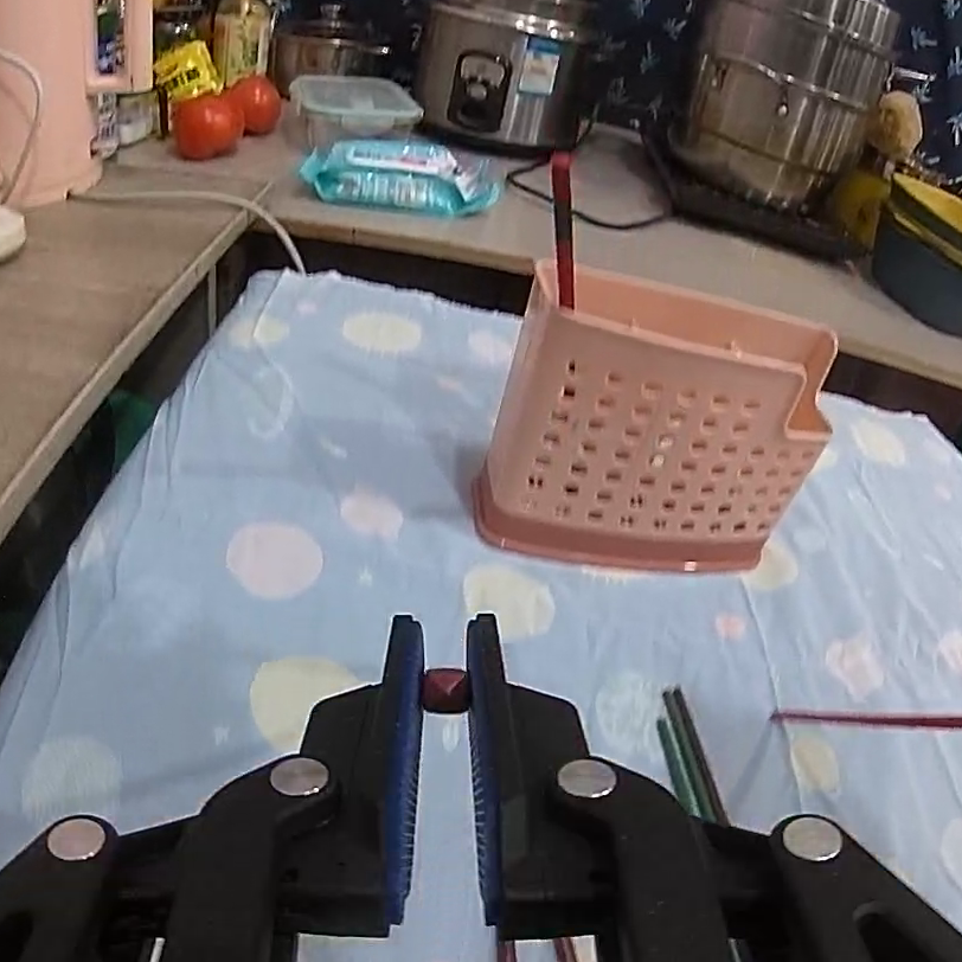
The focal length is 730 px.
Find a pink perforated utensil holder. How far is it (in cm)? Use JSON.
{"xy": [662, 428], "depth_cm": 35.0}
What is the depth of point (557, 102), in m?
0.878
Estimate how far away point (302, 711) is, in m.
0.302
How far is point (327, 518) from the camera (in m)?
0.390
